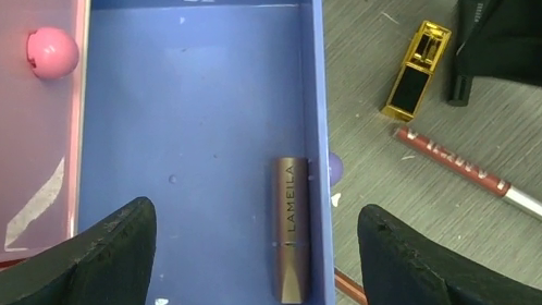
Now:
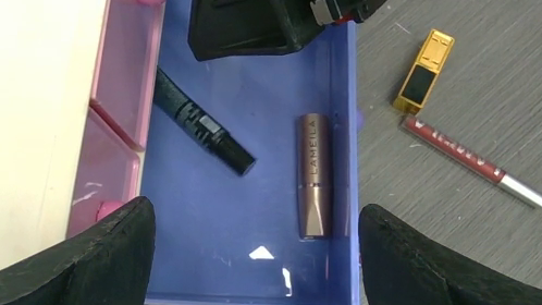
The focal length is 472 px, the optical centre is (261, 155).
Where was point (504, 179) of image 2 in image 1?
[509, 192]
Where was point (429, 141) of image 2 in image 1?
[423, 152]
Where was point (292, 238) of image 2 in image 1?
[267, 301]
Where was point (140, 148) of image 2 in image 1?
hidden
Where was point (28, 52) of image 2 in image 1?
out of view
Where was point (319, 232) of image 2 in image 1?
[296, 299]
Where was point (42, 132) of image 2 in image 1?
out of view
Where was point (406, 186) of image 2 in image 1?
[399, 205]
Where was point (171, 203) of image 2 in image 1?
hidden
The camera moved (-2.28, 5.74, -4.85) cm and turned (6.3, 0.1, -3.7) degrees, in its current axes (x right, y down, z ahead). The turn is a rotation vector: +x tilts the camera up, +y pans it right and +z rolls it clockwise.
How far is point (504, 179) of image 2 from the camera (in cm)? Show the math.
In image 1: (509, 192)
Lens distortion: small
Without the rotation = (509, 192) rotated by (-6.3, -0.1, 3.7) degrees = (507, 261)
Shift in y = 261 − 179 = 82 px
Pixels from centre = 261 − 155 = 106 px
Depth = (focal length × move down − pixels from centre × move ahead) ÷ shift = (472 × 5.74 − 106 × (-4.85)) ÷ 82 = (2709.28 − (-514.1)) ÷ 82 = 3223.38 ÷ 82 = 39.3 cm
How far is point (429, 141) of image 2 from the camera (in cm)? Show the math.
In image 1: (423, 152)
Lens distortion: small
Without the rotation = (423, 152) rotated by (-6.3, -0.1, 3.7) degrees = (421, 215)
Shift in y = 215 − 141 = 74 px
Pixels from centre = 215 − 155 = 60 px
Depth = (focal length × move down − pixels from centre × move ahead) ÷ shift = (472 × 5.74 − 60 × (-4.85)) ÷ 74 = (2709.28 − (-291)) ÷ 74 = 3000.28 ÷ 74 = 40.5 cm
